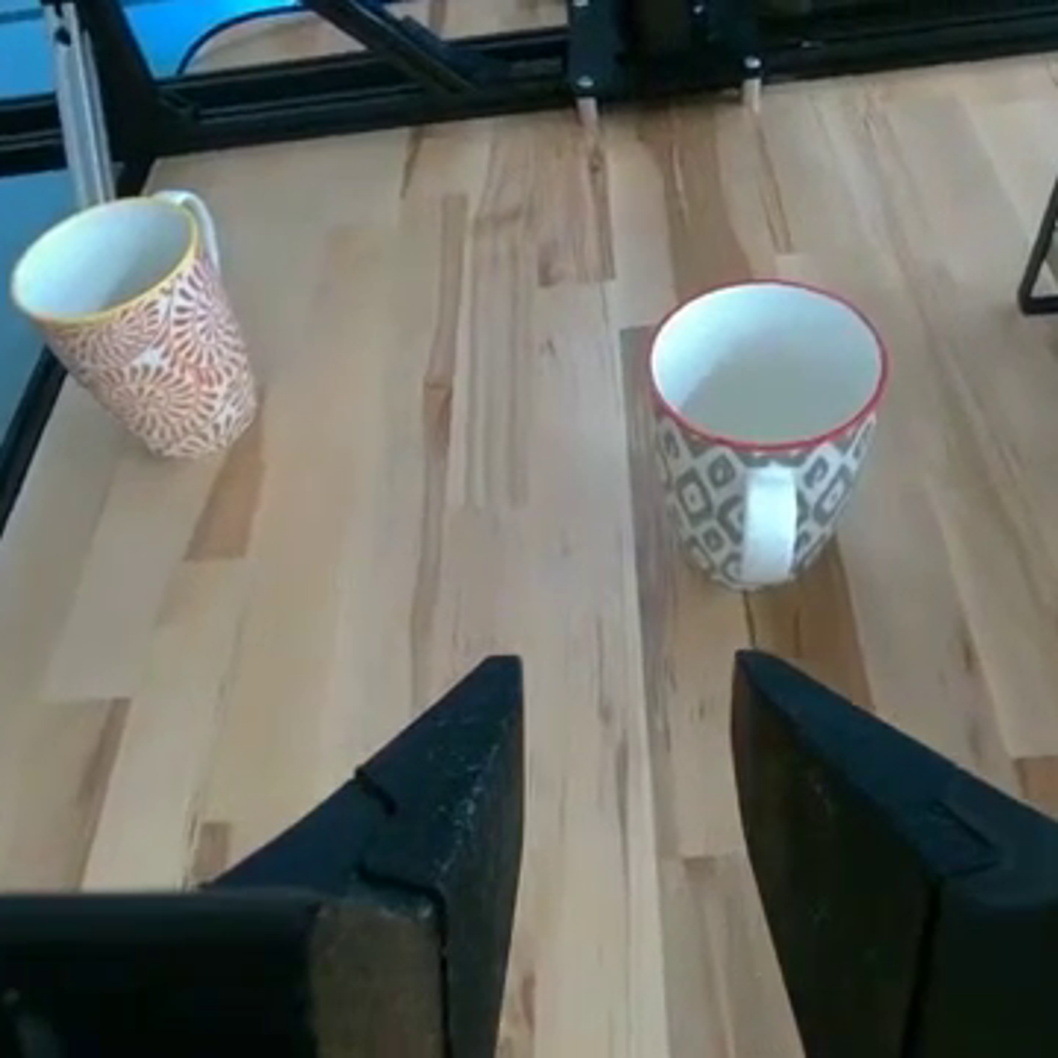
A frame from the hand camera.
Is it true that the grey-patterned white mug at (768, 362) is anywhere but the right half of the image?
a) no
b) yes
a) no
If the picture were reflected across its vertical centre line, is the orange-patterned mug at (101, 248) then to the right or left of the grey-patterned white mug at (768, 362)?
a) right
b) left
a) right
